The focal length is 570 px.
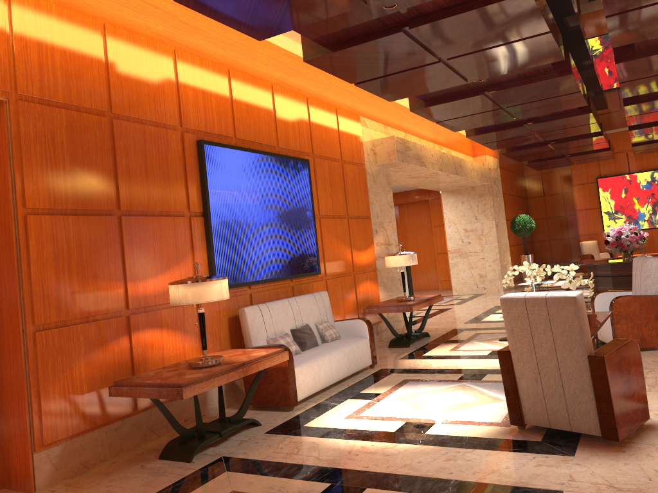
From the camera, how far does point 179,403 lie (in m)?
4.95

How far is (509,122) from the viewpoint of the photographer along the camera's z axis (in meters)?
10.2

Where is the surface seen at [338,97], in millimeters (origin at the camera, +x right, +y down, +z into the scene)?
(146, -1841, 8321)

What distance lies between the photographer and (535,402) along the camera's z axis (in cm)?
383

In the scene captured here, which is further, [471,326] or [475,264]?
[475,264]

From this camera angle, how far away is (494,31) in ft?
17.6

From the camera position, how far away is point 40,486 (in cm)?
379

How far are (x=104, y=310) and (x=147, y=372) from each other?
0.58 metres

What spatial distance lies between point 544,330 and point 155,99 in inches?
146

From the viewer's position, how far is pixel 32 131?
3995 millimetres

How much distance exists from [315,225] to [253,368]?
2.94 m

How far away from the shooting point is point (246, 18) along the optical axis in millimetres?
4495

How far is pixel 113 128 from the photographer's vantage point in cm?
463

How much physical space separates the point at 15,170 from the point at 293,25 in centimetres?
240

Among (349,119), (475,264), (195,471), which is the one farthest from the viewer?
(475,264)

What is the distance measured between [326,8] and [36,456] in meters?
3.83

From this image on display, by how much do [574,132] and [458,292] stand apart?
17.3 feet

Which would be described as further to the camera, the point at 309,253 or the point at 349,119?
the point at 349,119

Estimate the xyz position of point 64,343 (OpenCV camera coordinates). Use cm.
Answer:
(-186, 85, 401)

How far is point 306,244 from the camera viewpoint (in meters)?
6.90

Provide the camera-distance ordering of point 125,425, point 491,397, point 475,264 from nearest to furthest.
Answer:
point 125,425, point 491,397, point 475,264

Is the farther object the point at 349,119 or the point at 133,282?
the point at 349,119

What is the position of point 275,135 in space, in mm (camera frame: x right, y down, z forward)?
(-630, -1033, 6680)
